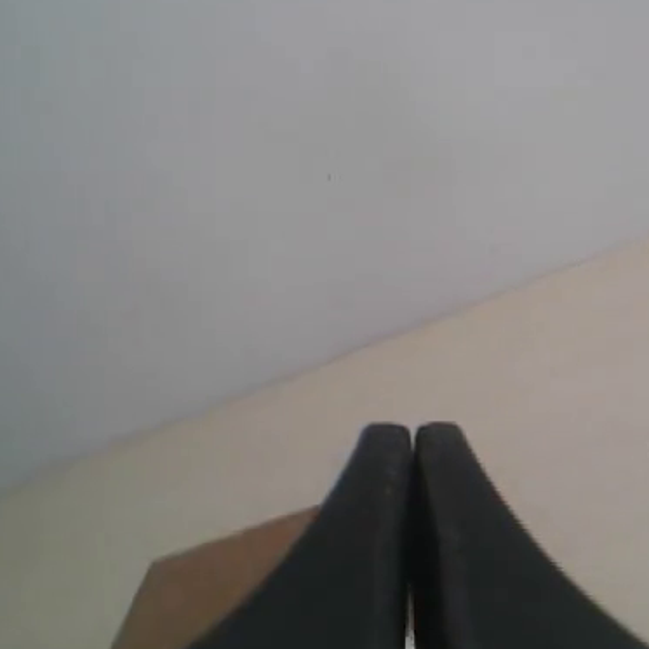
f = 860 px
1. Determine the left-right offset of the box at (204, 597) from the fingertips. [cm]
9.2 cm to the left
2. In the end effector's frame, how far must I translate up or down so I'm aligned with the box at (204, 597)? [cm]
22.2 cm down
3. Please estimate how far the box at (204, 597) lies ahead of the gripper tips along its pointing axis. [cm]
22.1 cm
